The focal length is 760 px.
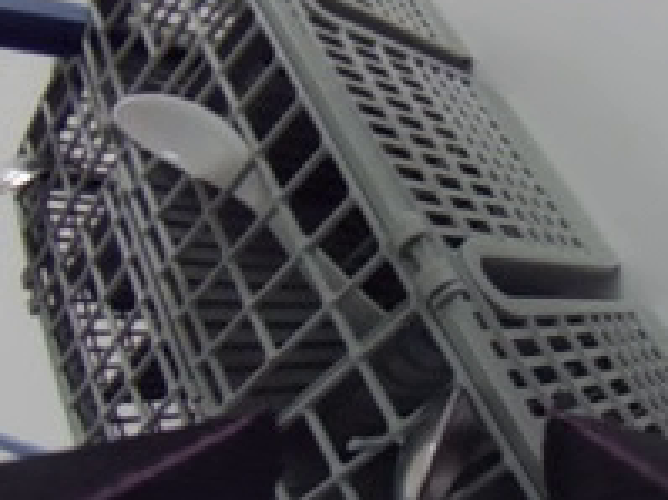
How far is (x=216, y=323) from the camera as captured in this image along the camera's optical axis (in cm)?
18.7

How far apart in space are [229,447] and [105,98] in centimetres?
16.8

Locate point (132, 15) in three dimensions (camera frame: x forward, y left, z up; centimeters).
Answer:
(22.9, 6.5, 7.4)

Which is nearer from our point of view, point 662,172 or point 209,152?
point 209,152

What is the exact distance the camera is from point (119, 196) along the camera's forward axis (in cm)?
22.0

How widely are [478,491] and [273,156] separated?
89mm

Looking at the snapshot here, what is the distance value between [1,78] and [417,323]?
23.98 inches

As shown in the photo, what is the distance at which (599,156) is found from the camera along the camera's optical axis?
245mm

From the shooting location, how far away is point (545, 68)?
0.854ft

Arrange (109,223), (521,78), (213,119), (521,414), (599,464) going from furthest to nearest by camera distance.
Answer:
(521,78) > (109,223) > (213,119) > (521,414) > (599,464)

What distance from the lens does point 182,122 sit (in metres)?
0.17

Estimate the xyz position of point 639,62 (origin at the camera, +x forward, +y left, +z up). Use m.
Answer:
(0.235, -0.101, 0.063)

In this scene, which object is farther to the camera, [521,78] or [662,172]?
[521,78]

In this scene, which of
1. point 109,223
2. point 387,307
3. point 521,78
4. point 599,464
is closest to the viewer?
point 599,464

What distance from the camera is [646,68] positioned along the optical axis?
23.3 cm

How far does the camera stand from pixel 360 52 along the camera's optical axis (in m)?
0.21

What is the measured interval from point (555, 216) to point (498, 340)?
8.6cm

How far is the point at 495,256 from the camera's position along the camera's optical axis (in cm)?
17.6

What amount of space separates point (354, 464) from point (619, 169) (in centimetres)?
14.5

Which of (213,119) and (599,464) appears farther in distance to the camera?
(213,119)

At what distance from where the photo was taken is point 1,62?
2.113 ft

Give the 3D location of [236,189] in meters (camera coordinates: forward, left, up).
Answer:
(0.182, 0.024, 0.014)

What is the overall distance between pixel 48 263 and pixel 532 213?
0.16m
